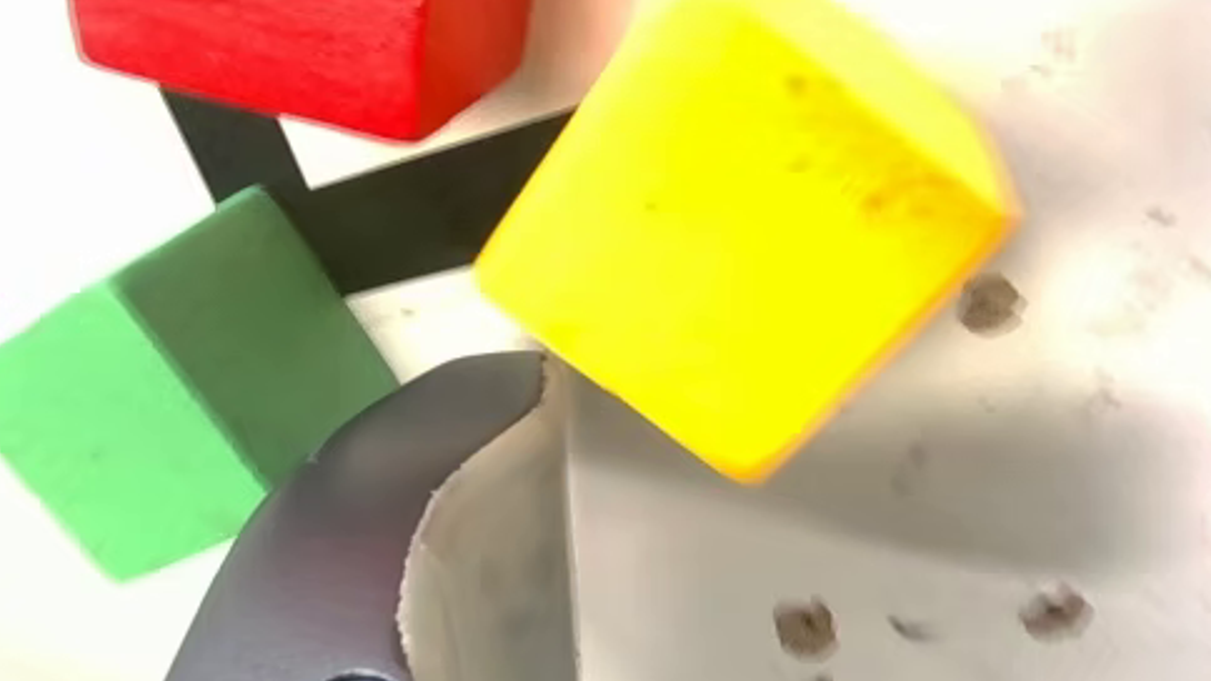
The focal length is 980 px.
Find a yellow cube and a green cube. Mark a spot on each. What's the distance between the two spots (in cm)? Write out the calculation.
Yellow cube: at (764, 196), depth: about 9.4 cm
Green cube: at (178, 384), depth: about 12.9 cm
Difference in the image plane: about 7.2 cm
Depth difference = 12.9 - 9.4 = 3.5 cm
Straight-line distance = sqrt(difference in the image plane^2 + depth difference^2) = sqrt(7.2^2 + 3.5^2) = 8.0 cm
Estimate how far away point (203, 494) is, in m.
0.137
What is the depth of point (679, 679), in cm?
18.6
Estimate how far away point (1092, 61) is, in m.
0.115
